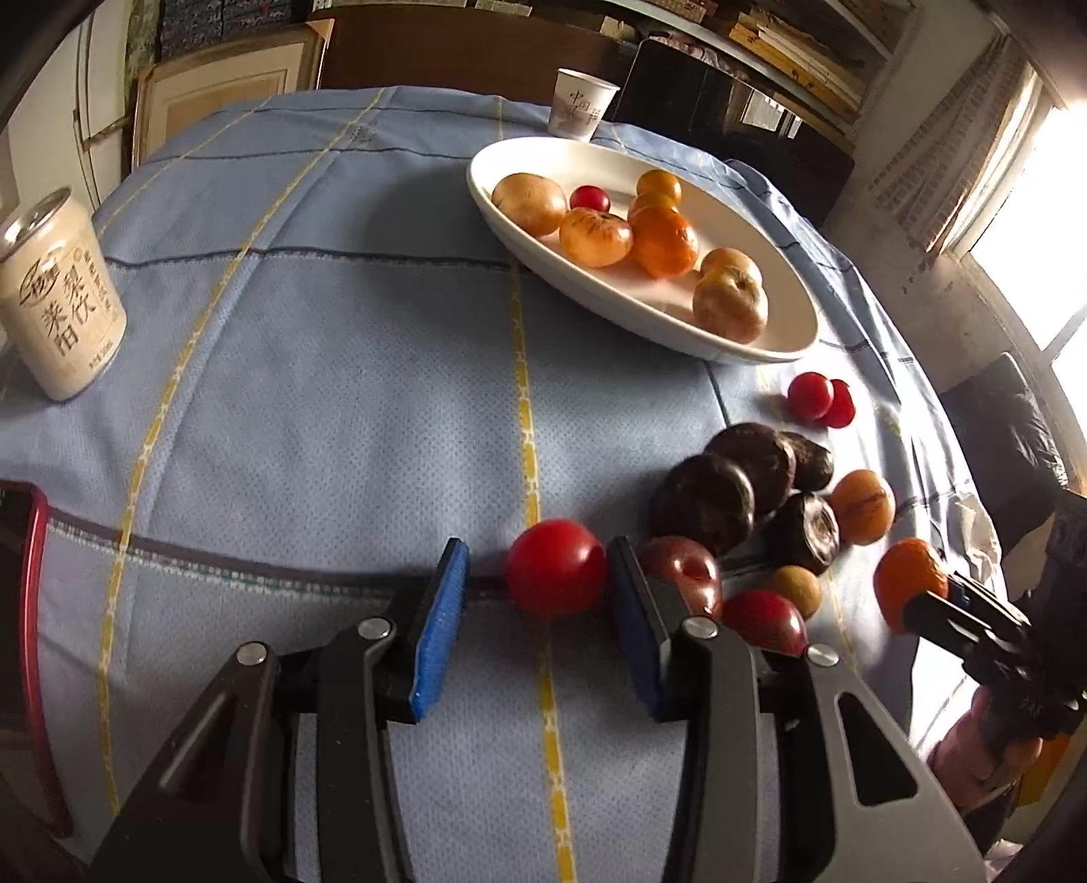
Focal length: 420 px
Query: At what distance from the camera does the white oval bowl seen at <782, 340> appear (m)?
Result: around 0.228 metres
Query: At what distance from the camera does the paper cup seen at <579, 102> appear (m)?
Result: around 0.337 metres
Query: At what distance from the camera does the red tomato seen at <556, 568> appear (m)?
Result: around 0.110 metres
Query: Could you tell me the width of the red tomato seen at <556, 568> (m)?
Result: around 0.029 metres
